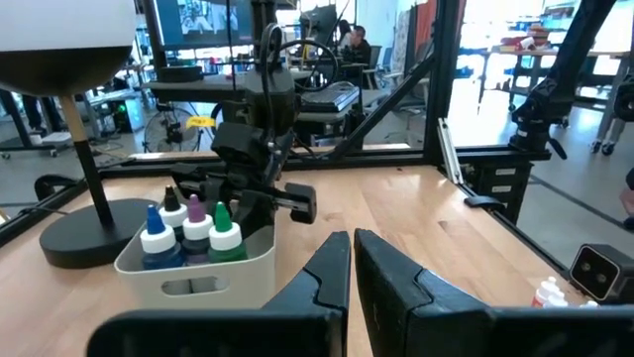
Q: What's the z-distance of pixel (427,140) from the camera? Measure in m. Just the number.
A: 0.710
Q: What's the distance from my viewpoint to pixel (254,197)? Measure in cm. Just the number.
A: 36.0
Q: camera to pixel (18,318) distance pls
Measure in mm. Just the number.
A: 324
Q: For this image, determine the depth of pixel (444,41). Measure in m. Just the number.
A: 0.635
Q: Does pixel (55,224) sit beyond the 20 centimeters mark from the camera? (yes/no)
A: Yes
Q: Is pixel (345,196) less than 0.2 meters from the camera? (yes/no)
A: No
